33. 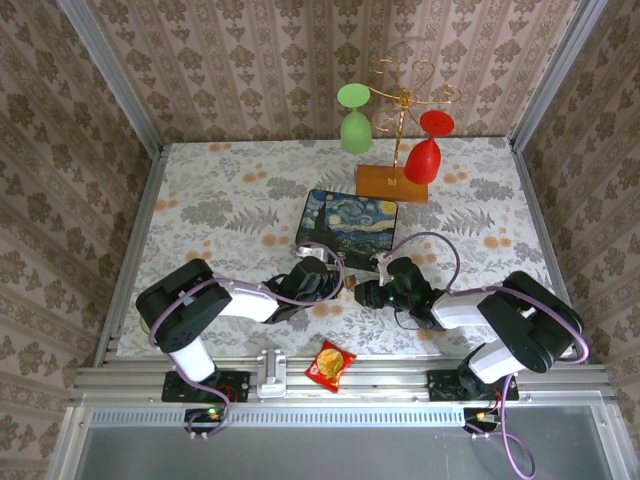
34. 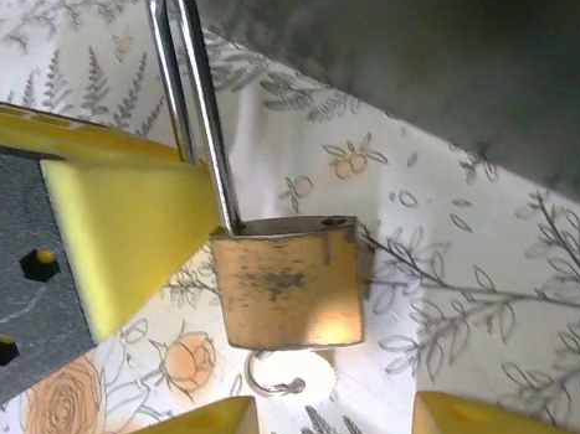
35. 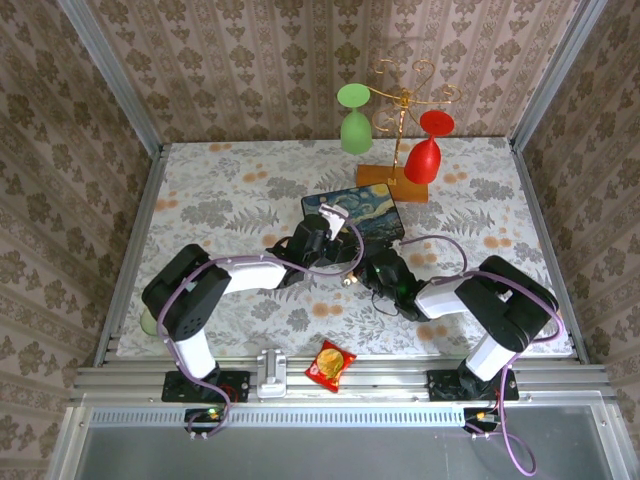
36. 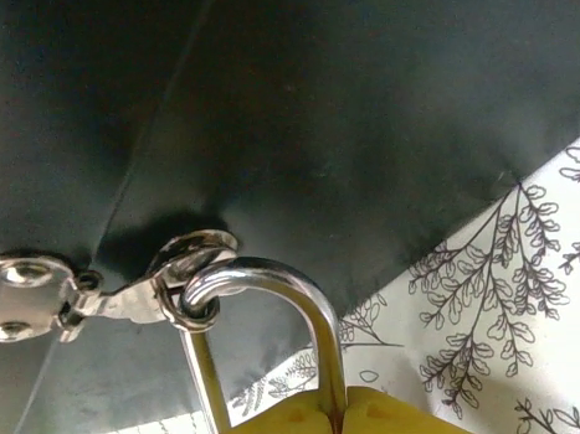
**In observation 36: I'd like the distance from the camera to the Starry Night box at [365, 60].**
about 5.5 cm

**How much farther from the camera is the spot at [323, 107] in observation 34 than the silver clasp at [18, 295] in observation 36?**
6.5 cm

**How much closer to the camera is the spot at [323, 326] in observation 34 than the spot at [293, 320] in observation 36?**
2.1 cm

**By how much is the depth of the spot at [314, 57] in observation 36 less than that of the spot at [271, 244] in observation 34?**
4.3 cm

